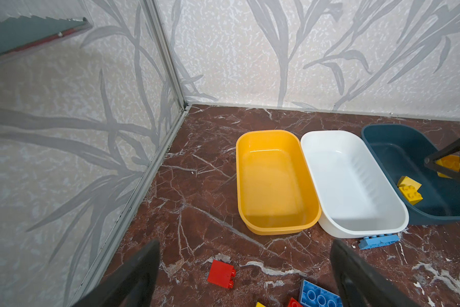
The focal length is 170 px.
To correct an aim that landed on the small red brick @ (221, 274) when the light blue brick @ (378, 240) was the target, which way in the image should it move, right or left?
right
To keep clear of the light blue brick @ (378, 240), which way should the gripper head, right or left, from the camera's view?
left
